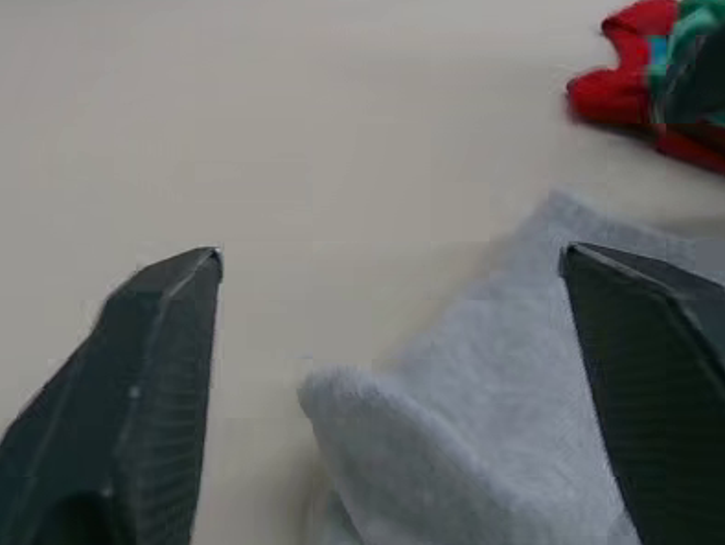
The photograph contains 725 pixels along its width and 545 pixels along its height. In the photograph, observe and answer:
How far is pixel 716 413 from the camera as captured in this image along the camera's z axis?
0.07 meters

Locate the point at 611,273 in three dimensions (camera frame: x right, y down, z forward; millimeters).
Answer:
(29, 0, 88)

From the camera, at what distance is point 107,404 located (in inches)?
2.46

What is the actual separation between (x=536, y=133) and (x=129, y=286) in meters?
0.30

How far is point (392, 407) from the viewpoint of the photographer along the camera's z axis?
14.2cm

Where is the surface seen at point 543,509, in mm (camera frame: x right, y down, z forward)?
(32, 42, 134)

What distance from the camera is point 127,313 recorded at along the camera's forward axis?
0.07 metres

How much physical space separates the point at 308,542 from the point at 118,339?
9.4 centimetres

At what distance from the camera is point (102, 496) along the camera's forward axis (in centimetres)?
5.6

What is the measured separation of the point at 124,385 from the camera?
6.4 centimetres

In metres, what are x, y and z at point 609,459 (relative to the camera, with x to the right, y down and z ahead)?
(0.029, 0.022, 0.089)

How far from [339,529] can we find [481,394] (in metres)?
0.05

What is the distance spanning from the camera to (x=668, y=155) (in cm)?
35.6

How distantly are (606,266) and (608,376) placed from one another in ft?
0.04

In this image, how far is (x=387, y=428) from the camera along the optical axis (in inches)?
5.61

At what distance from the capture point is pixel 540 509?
134 mm

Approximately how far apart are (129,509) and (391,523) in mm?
91
